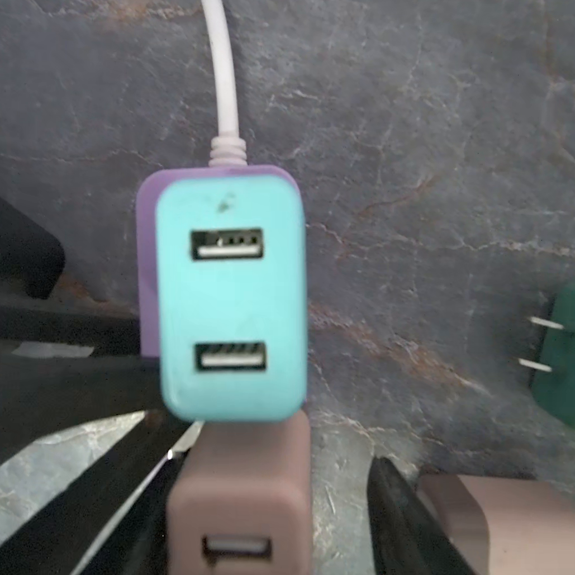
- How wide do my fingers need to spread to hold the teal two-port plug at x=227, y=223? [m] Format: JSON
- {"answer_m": 0.025}
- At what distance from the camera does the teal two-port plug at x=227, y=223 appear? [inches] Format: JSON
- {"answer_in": 2.5}
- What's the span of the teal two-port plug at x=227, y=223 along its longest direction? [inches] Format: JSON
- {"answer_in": 1.5}
